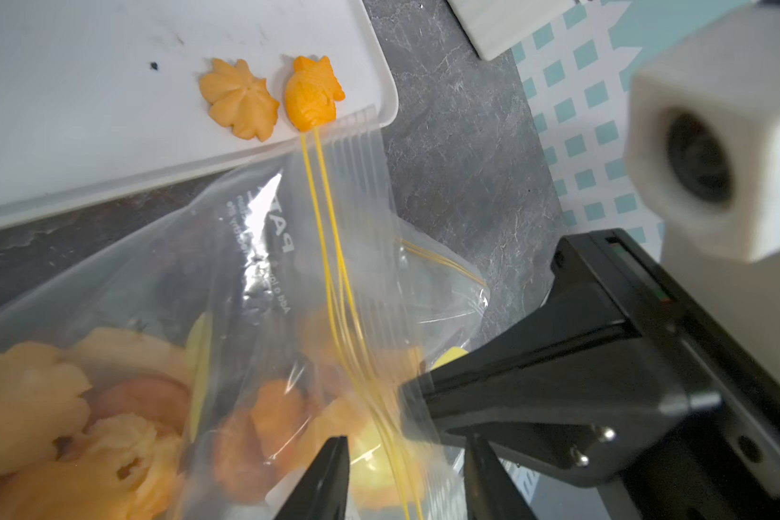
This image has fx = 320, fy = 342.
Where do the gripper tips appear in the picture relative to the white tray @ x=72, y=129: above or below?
below
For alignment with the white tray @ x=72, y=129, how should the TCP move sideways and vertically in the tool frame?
0.143 metres to the left, then 0.079 metres up
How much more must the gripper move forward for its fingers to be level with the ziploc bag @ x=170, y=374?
0.040 metres
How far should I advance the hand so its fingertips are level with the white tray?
0.087 metres
